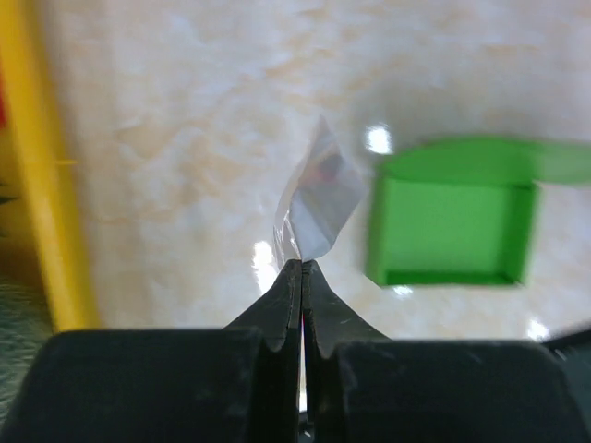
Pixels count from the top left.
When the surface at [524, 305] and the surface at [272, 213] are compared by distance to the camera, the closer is the surface at [272, 213].
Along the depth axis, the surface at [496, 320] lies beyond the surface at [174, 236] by 0.054 metres.
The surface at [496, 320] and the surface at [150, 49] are 0.350 metres apart.
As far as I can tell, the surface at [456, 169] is 0.271 metres from the camera.
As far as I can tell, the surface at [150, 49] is 0.238 metres from the camera.
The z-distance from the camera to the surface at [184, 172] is 0.255 metres.
